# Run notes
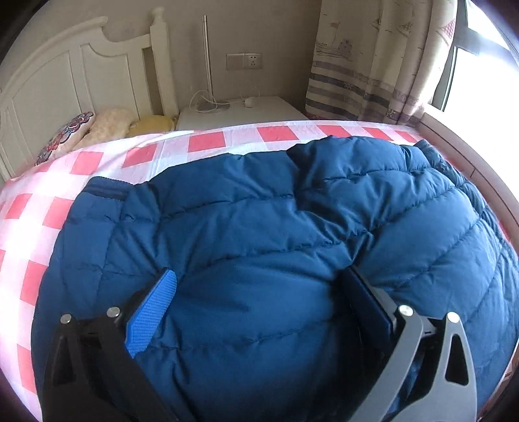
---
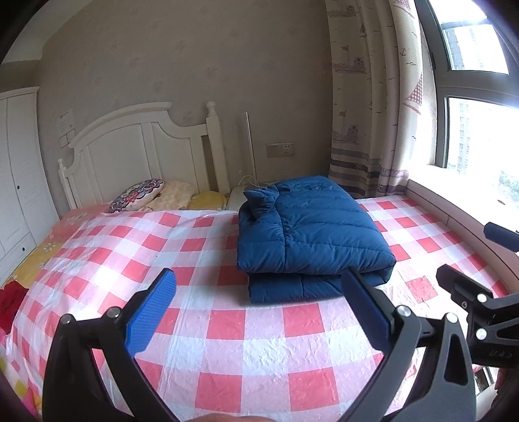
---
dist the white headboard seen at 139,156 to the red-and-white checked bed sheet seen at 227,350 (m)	1.278
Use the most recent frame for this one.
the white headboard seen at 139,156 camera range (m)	1.100
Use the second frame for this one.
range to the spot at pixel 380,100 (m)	0.562
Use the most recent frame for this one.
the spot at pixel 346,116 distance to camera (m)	0.811
